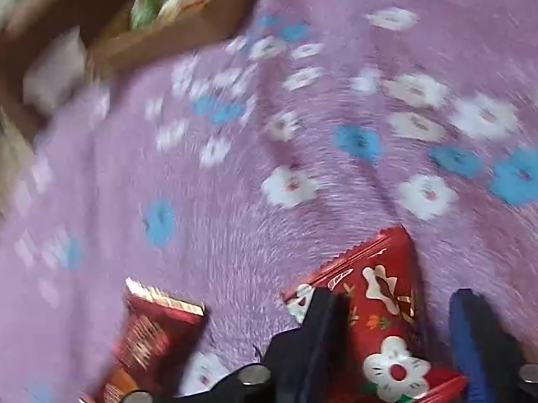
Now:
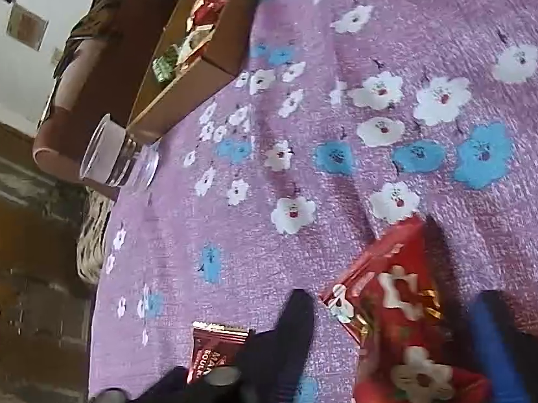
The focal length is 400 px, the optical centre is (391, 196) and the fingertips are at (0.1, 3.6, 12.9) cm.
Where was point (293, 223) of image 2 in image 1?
[290, 196]
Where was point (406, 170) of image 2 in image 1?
[444, 168]
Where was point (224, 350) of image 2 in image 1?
[169, 325]
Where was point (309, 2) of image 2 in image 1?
out of view
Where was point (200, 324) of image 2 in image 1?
[137, 289]
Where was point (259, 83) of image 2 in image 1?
[267, 49]
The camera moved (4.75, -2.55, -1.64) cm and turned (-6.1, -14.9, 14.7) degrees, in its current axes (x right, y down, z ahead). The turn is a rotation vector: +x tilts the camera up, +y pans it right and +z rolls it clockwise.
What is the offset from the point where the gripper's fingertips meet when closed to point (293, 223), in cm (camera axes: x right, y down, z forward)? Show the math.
Same point in image 1: (290, 196)
Lens distortion: small
Corrected for the turn = (290, 196) rotated by (6.1, 14.9, -14.7) degrees = (393, 166)
Shift in x = 393 − 293 = 100 px
Pixels from centre = 393 − 391 = 2 px
Depth = (focal length × move right − pixels from centre × move ahead) / shift = (400 × 4.75 − 2 × (-1.64)) / 100 = (1900 − (-3.28)) / 100 = 1903.28 / 100 = 19.0 cm
Right of the camera = (x − centre x) × depth / focal length = (293 − 391) × 19.0 / 400 = -4.7 cm
Down from the camera = (y − centre y) × depth / focal length = (223 − 196) × 19.0 / 400 = 1.3 cm
Offset = (right, down, depth) − fingertips = (-4.7, 1.3, 19.0) − (0.1, 3.6, 12.9) = (-4.8, -2.3, 6.1) cm
If I closed now, would that point be between the fingertips? no
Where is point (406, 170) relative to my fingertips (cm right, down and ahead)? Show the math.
Same point in image 1: (444, 168)
Lens distortion: small
Corrected for the turn = (444, 168) rotated by (6.1, 14.9, -14.7) degrees = (541, 94)
Shift in x = 541 − 406 = 135 px
Pixels from centre = 541 − 391 = 150 px
Depth = (focal length × move right − pixels from centre × move ahead) / shift = (400 × 4.75 − 150 × (-1.64)) / 135 = (1900 − (-246)) / 135 = 2146 / 135 = 15.9 cm
Right of the camera = (x − centre x) × depth / focal length = (406 − 391) × 15.9 / 400 = 0.6 cm
Down from the camera = (y − centre y) × depth / focal length = (170 − 196) × 15.9 / 400 = -1.0 cm
Offset = (right, down, depth) − fingertips = (0.6, -1.0, 15.9) − (0.1, 3.6, 12.9) = (0.5, -4.6, 3.0) cm
If I closed now, would that point be between the fingertips? no
